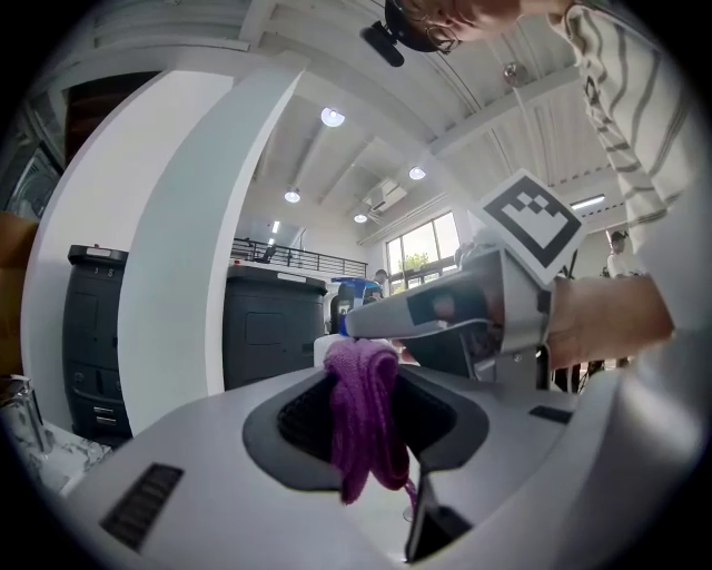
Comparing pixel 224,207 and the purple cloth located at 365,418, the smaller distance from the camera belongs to the purple cloth located at 365,418.
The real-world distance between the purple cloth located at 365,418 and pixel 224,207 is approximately 0.47 m.
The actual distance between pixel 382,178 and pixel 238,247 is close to 5.18 m.
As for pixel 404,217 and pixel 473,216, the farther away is pixel 404,217.
